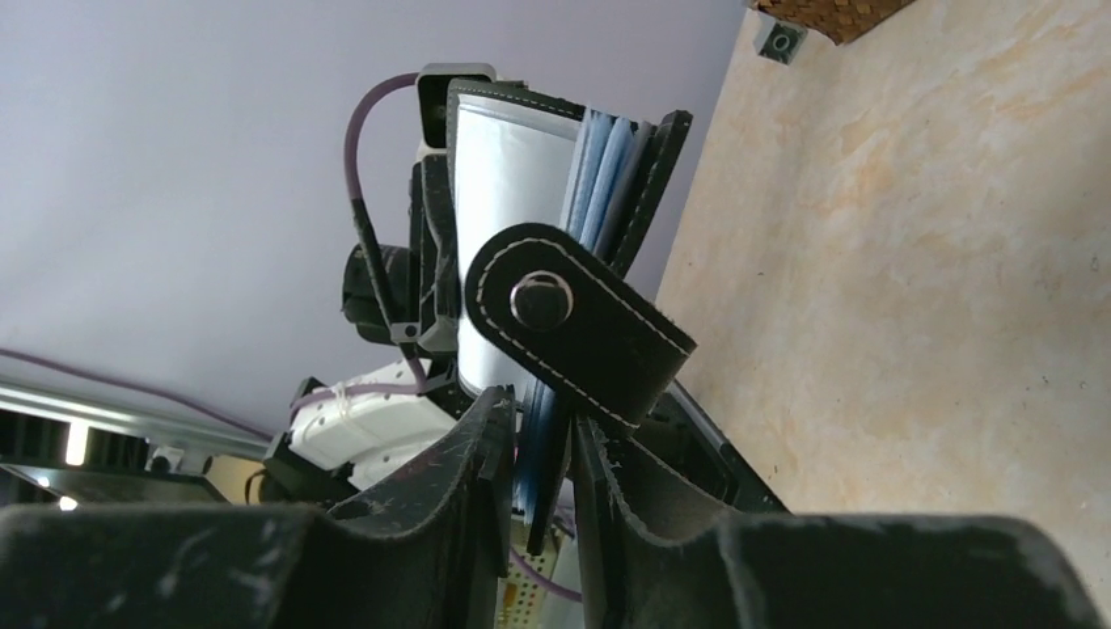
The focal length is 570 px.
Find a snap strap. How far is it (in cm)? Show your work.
Location: (577, 321)
Edge pixels: (481, 250), (661, 392)
Size in pixels = sqrt((661 - 481)^2 + (392 - 250)^2) = 229 px
Physical size: about 4.5 cm
Distance = focal length * physical size / size in pixels = 570 * 4.5 / 229 = 11.2 cm
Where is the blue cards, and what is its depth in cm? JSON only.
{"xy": [600, 164], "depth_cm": 11.6}
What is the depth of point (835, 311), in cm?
36.2
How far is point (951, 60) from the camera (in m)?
0.312
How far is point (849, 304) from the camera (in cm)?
34.8
